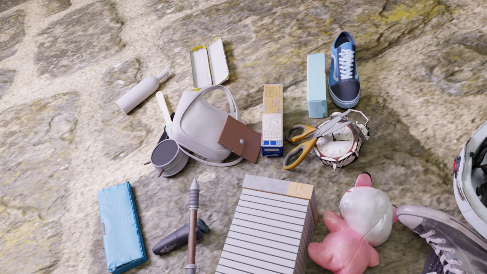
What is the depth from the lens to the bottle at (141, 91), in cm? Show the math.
Opposite edges: (119, 108), (167, 70)
True span across the view ≈ 20.1 cm
Span in the image = √((167 − 119)² + (108 − 70)²) = 61 px
Focal length ≈ 350 px
Depth = focal length × true span / span in the image = 350 × 20.1 / 61 = 115.3 cm
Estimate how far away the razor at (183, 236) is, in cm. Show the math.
Opposite edges: (152, 250), (207, 225)
True span across the view ≈ 14.2 cm
Span in the image = √((207 − 152)² + (250 − 225)²) = 60 px
Depth = focal length × true span / span in the image = 350 × 14.2 / 60 = 82.8 cm
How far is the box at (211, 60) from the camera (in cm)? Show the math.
Opposite edges: (211, 41), (221, 84)
True span across the view ≈ 14.4 cm
Span in the image = √((221 − 211)² + (84 − 41)²) = 44 px
Depth = focal length × true span / span in the image = 350 × 14.4 / 44 = 114.5 cm
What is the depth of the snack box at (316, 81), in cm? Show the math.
Opposite edges: (315, 53), (318, 118)
True span across the view ≈ 17.7 cm
Span in the image = √((318 − 315)² + (118 − 53)²) = 65 px
Depth = focal length × true span / span in the image = 350 × 17.7 / 65 = 95.3 cm
